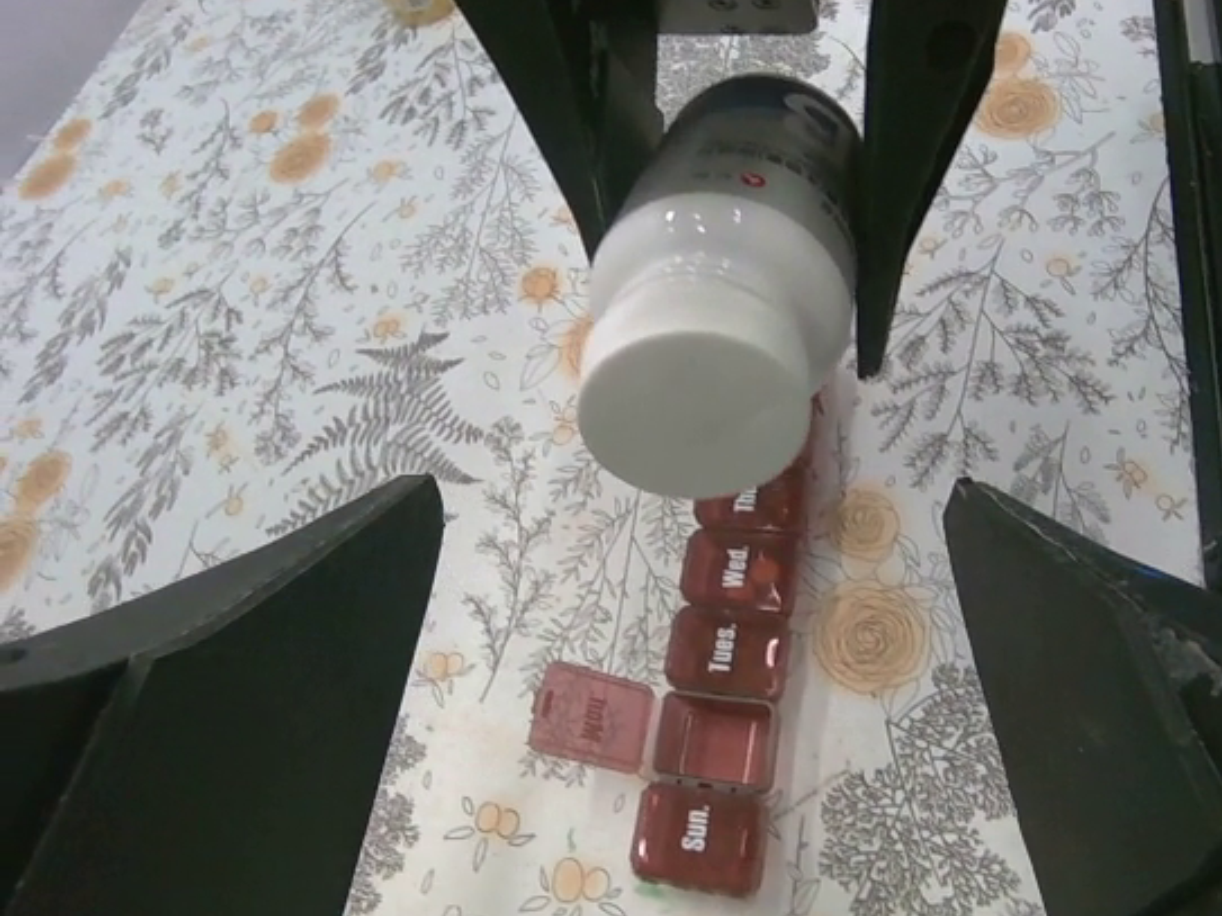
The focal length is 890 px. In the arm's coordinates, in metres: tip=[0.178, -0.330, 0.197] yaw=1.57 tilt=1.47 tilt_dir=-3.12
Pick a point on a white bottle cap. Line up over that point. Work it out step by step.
White bottle cap: pixel (692, 408)
Spot straight below the gripper: (818, 735)
Offset right in the image ≈ 0.002 m
Offset up in the image ≈ 0.010 m
Image right, in the arm's axes = (cos(yaw), sin(yaw)) = (cos(1.57), sin(1.57)) = (0.001, 1.000)
Image up, in the arm's axes = (-sin(yaw), cos(yaw)) = (-1.000, 0.001)
Move = offset right × image right + offset up × image up = 0.002 × (0.001, 1.000) + 0.010 × (-1.000, 0.001) = (-0.010, 0.002) m
New position = tip + move = (0.178, -0.330) + (-0.010, 0.002) = (0.168, -0.328) m
Length of the move = √((-0.010)² + 0.002²) = 0.010 m
Already lined up (within 0.02 m)? 0.010 < 0.02, so yes
